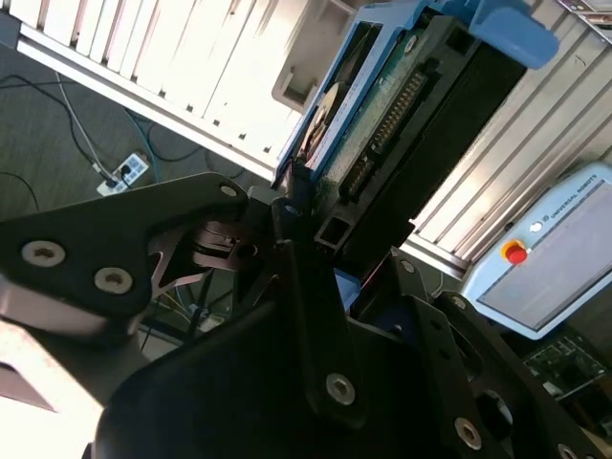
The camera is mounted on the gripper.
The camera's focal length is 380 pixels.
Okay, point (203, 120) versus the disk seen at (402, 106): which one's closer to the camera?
the disk seen at (402, 106)

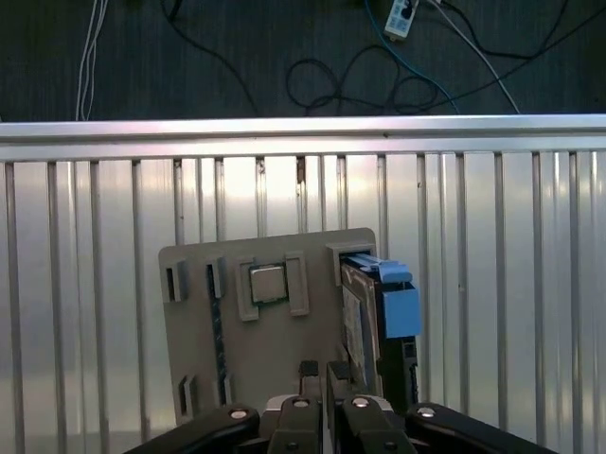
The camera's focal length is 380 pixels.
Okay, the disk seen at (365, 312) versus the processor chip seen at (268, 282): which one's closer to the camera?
the disk

